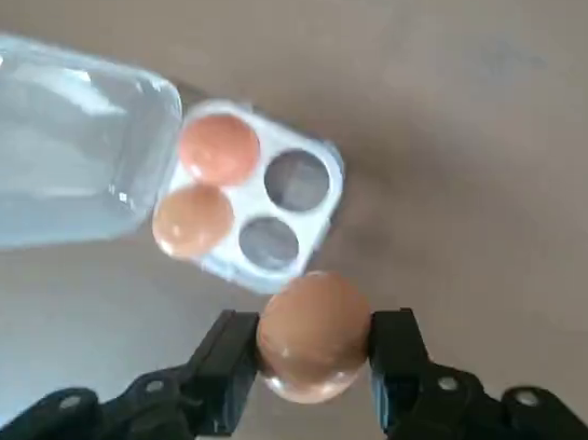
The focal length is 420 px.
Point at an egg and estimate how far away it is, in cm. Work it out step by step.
Position in the image: (313, 333)
Opposite edges: (304, 404), (320, 271)
Apparent span = sqrt((320 - 304)^2 + (404 - 271)^2) = 134 px
True span: about 3.9 cm
Depth = focal length * true span / apparent span = 420 * 3.9 / 134 = 12.2 cm
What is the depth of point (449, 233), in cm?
28.3
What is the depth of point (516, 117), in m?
0.259
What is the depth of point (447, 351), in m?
0.308
